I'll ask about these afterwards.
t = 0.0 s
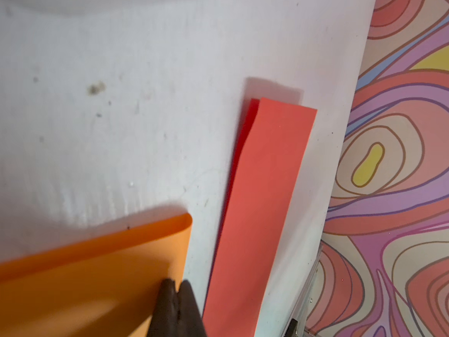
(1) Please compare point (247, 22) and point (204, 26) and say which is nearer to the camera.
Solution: Point (204, 26).
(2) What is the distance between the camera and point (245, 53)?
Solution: Around 10.9 cm.
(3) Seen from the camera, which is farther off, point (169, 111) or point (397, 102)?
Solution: Point (397, 102).
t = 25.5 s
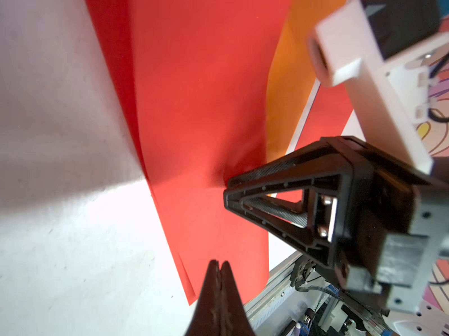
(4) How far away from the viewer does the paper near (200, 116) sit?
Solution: Around 11.9 cm.
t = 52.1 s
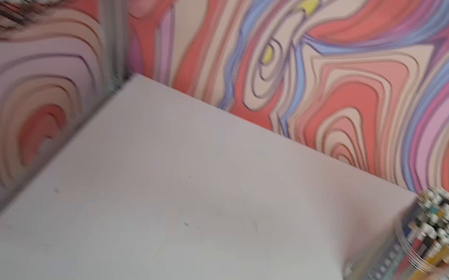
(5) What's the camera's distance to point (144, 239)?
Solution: Around 42.7 cm.
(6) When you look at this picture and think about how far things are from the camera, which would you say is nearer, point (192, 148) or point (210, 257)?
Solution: Point (210, 257).
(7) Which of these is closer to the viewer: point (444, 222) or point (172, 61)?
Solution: Point (444, 222).
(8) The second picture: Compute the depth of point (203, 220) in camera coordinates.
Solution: Around 16.2 cm.
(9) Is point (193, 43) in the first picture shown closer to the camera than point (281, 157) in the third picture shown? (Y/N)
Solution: Y.
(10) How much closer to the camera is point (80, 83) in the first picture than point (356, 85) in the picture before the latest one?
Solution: 5.9 cm.
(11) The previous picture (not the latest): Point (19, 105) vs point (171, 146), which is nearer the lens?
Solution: Point (19, 105).
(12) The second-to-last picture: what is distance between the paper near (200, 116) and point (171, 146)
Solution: Around 2.5 cm.
